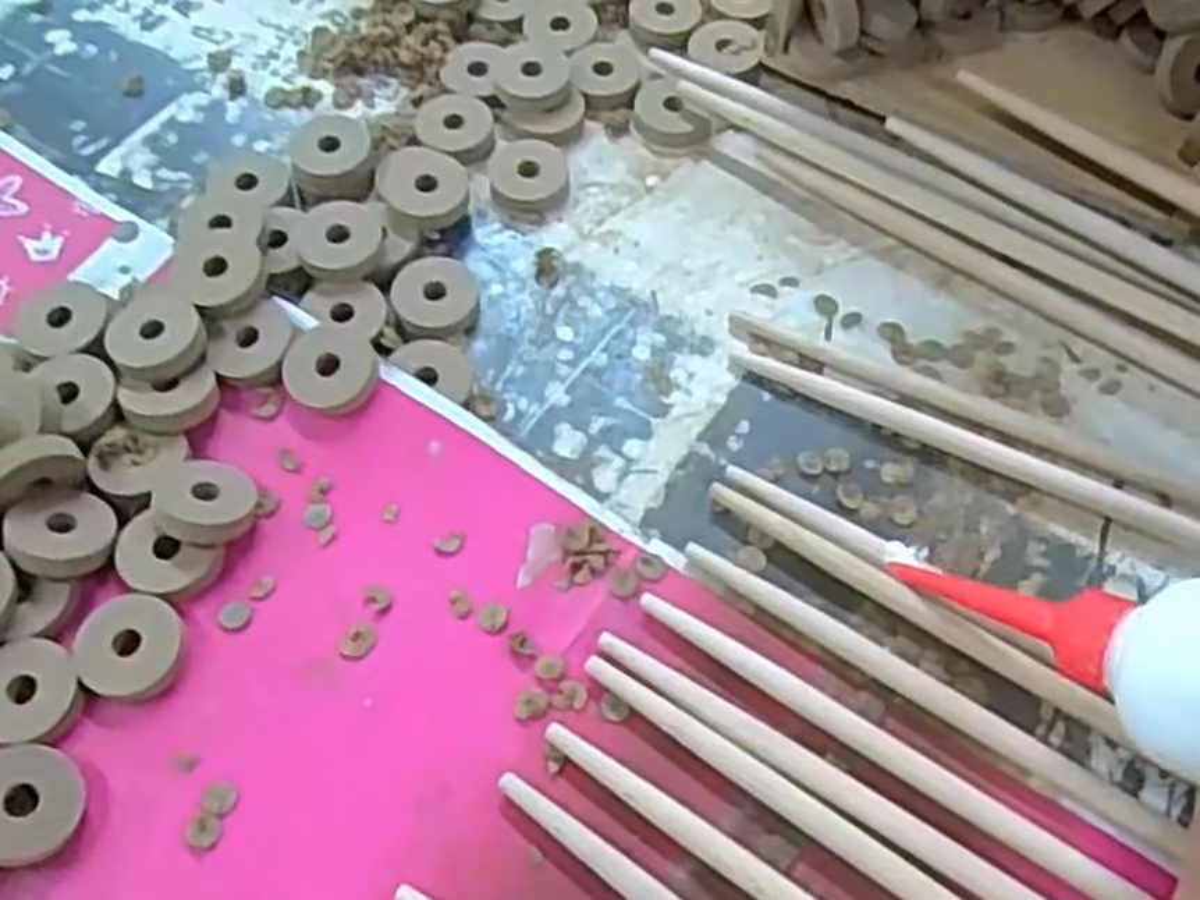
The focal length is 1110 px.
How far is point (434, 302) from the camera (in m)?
0.452
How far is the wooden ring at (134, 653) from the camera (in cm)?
37.7
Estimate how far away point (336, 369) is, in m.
0.425
